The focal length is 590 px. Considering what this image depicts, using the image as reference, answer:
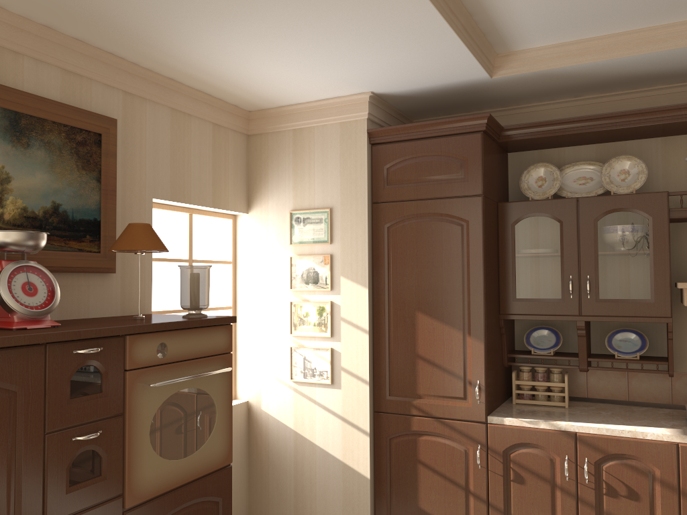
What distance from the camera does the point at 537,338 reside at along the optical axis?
3.25 m

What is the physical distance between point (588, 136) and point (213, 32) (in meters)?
1.95

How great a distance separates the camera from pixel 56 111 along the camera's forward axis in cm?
235

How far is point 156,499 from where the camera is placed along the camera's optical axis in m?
2.19

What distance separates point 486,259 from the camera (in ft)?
9.72

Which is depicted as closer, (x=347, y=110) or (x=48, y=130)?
(x=48, y=130)

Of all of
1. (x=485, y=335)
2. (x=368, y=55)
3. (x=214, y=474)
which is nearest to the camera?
(x=214, y=474)

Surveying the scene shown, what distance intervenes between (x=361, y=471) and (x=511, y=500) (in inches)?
30.5

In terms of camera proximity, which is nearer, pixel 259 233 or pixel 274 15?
pixel 274 15

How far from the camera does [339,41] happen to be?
2493 mm

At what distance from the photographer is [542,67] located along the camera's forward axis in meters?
2.84

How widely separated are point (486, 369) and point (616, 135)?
1.38m

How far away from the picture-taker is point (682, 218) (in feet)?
9.33

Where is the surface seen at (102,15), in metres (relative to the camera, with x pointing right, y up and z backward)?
(-0.90, 0.91, -2.23)

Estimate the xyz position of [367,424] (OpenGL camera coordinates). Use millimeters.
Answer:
(126, -880, -3141)

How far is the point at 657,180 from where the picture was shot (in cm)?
312

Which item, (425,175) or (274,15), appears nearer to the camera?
(274,15)

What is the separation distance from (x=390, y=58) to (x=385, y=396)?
5.56ft

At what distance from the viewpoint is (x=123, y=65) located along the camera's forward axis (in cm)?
268

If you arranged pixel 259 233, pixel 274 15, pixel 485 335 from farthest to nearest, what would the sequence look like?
pixel 259 233, pixel 485 335, pixel 274 15

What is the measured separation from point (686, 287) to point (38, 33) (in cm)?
291

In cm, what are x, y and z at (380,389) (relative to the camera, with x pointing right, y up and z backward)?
(20, -70, -315)

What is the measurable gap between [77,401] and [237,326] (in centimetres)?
166
